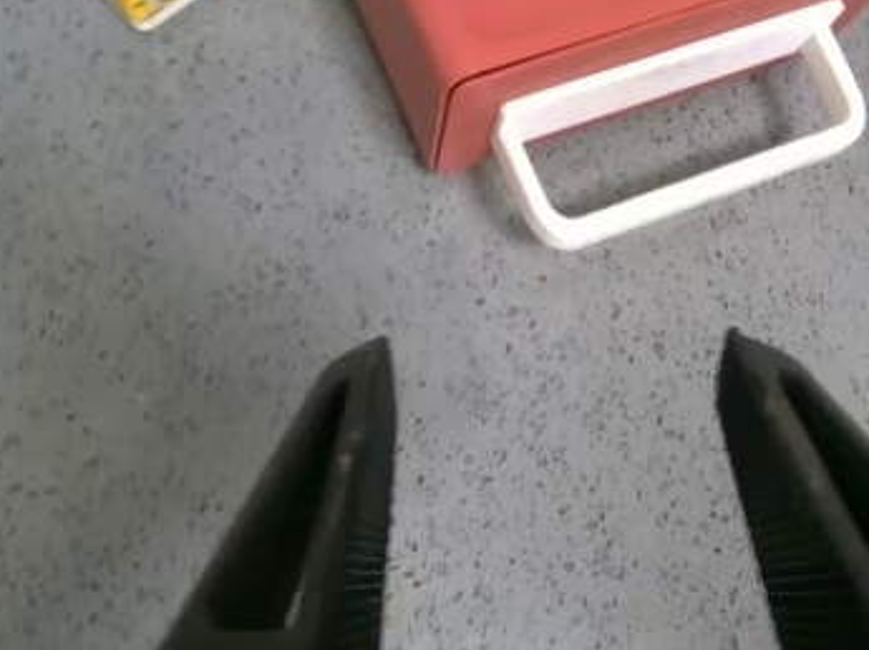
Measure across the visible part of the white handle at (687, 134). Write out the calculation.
Actual span ~ 5.6 cm
Endpoints: (660, 54), (709, 200)
Span in the image = sqrt((709 - 660)**2 + (200 - 54)**2) = 154 px
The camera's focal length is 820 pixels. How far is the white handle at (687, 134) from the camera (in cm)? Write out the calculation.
Depth = focal length * actual span / span in the image = 820 * 5.6 / 154 = 29.8 cm
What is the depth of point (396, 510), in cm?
31.5
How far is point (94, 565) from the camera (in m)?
0.294
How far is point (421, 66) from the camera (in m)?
0.279
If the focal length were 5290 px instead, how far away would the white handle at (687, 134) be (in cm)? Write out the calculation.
Depth = focal length * actual span / span in the image = 5290 * 5.6 / 154 = 192.4 cm
